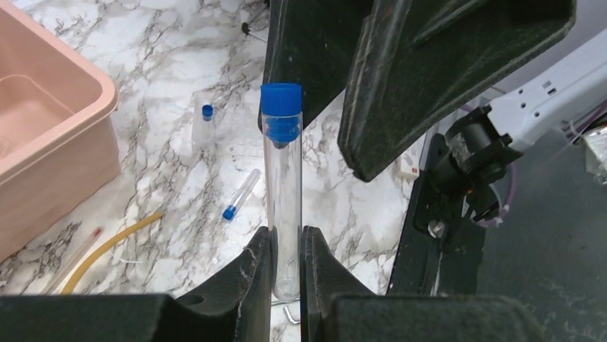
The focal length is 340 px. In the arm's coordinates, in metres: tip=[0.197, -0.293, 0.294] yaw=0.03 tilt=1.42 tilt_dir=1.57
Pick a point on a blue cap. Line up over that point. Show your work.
Blue cap: at (282, 93)
Going straight down, the gripper lands at: (290, 235)
Offset right in the image ≈ -0.013 m
Offset up in the image ≈ 0.019 m
Image right, in the arm's axes = (cos(yaw), sin(yaw)) = (cos(0.03), sin(0.03)) = (1.000, 0.030)
Image up, in the arm's axes = (-sin(yaw), cos(yaw)) = (-0.030, 1.000)
Move = offset right × image right + offset up × image up = -0.013 × (1.000, 0.030) + 0.019 × (-0.030, 1.000) = (-0.014, 0.019) m
New position = tip + move = (0.197, -0.293) + (-0.014, 0.019) = (0.183, -0.274) m
Length of the move = √((-0.014)² + 0.019²) = 0.024 m
Lined up before moving (within 0.02 m)? 0.024 ≥ 0.02, so no
